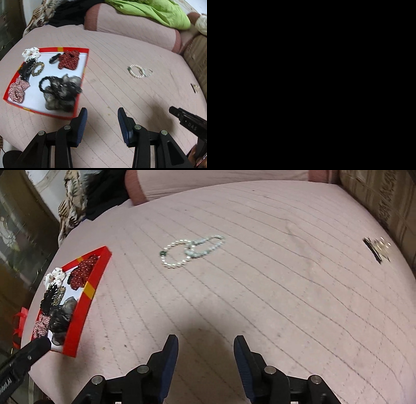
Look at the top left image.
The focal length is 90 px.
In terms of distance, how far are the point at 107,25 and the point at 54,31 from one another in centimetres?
36.1

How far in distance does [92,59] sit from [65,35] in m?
0.29

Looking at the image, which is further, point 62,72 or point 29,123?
point 62,72

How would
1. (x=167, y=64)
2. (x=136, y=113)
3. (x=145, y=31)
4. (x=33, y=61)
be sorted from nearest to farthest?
(x=136, y=113)
(x=33, y=61)
(x=167, y=64)
(x=145, y=31)

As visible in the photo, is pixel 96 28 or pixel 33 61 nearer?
pixel 33 61

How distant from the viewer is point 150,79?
31.3 cm

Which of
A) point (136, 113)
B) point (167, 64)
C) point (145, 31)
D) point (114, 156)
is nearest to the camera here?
point (114, 156)

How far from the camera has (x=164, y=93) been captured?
0.28 meters

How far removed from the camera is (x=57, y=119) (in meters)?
0.18

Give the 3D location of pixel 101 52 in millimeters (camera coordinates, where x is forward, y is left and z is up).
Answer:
(368, 6, 132)

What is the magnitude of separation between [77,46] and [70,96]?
28.7 centimetres

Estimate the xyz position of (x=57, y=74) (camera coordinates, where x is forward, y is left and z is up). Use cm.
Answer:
(25.9, 14.5, 2.9)

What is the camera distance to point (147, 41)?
55.5 centimetres

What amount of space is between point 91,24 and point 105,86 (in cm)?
50.0

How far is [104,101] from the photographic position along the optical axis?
0.23 meters

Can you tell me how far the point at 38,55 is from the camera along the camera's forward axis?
11.63 inches

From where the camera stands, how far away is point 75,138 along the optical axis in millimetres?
67

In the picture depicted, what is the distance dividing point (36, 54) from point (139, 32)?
620 millimetres

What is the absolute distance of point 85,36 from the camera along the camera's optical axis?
1.509ft

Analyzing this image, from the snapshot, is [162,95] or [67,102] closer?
[67,102]

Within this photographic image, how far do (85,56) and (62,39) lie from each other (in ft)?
0.75

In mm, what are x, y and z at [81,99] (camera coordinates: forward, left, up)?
(229, 56, -39)

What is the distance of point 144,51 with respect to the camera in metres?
0.44
